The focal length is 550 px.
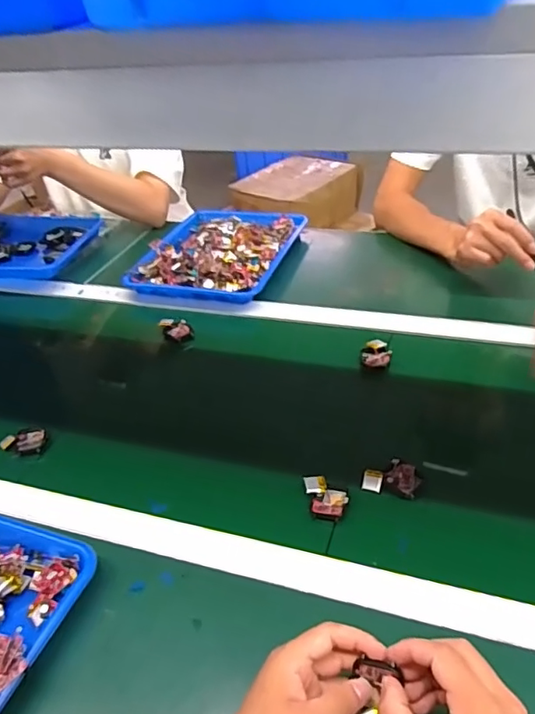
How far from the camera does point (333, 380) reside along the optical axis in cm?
131.5

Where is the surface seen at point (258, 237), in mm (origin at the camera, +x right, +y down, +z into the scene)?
(-16, -205, 1009)

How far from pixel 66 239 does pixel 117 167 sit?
23.1cm

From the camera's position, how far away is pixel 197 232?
1063 mm

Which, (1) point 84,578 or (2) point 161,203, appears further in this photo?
(2) point 161,203

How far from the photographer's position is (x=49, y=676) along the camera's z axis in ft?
1.384

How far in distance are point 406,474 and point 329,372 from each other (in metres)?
0.752

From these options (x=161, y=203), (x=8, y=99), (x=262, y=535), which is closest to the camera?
(x=8, y=99)

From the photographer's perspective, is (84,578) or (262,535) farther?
(262,535)

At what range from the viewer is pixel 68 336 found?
48.35 inches

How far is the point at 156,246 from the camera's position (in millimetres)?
997

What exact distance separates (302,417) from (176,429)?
306mm

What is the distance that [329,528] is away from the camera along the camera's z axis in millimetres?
528

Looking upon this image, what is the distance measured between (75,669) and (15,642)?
5.4 centimetres

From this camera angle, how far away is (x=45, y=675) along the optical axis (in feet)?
1.385

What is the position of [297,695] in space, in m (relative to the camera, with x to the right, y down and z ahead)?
(0.021, 0.229, 0.340)

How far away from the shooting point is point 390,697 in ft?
1.086

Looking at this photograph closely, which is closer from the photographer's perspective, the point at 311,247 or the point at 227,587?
the point at 227,587

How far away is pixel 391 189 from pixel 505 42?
81.3 cm

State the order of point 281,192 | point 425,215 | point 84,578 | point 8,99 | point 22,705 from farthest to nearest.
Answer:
point 281,192
point 425,215
point 84,578
point 22,705
point 8,99

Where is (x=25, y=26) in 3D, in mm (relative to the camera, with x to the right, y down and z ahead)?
(-125, -167, 307)

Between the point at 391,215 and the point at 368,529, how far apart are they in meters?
0.661

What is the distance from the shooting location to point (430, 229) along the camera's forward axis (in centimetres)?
95.9
